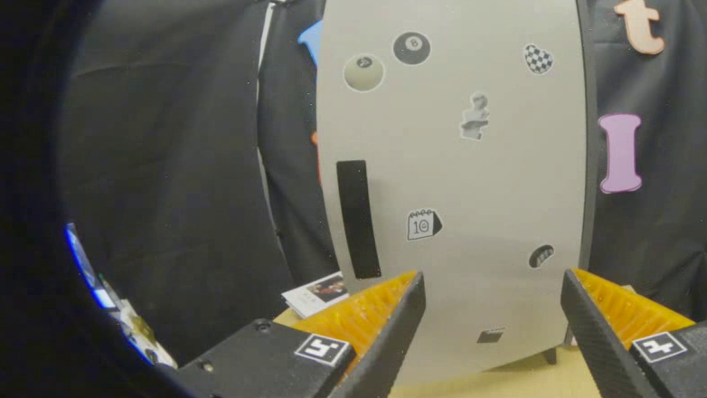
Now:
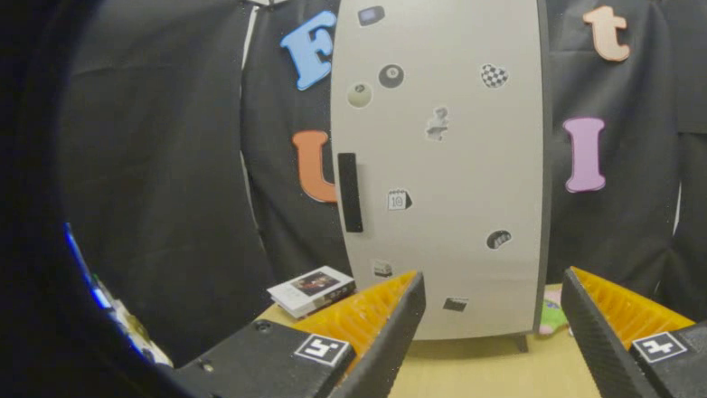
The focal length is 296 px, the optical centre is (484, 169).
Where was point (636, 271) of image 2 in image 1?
[669, 276]
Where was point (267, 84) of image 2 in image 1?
[285, 81]
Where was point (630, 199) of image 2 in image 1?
[668, 200]
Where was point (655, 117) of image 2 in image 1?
[691, 113]
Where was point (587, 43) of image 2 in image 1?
[620, 36]
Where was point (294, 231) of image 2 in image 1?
[313, 232]
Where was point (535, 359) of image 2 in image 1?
[563, 371]
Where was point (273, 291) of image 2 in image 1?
[287, 296]
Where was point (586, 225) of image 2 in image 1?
[622, 227]
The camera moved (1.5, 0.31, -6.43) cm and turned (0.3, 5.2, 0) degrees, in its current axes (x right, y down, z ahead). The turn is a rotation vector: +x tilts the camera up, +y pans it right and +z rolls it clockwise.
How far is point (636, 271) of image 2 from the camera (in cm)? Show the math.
Same point in image 1: (669, 276)
Lens distortion: too large to triangulate
Estimated depth: about 117.9 cm
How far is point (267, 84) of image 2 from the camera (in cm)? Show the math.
Same point in image 1: (285, 81)
Lens distortion: too large to triangulate
Estimated depth: about 94.9 cm
